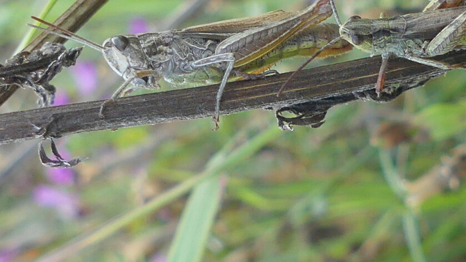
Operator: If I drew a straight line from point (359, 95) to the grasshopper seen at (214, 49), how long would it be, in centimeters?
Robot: 1.5
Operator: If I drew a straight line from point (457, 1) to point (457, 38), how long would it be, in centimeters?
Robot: 0.4
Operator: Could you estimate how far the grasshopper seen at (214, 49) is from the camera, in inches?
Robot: 2.8
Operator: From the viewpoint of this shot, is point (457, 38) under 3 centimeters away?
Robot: no
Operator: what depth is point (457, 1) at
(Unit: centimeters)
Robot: 6.2
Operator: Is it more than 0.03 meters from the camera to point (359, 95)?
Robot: yes
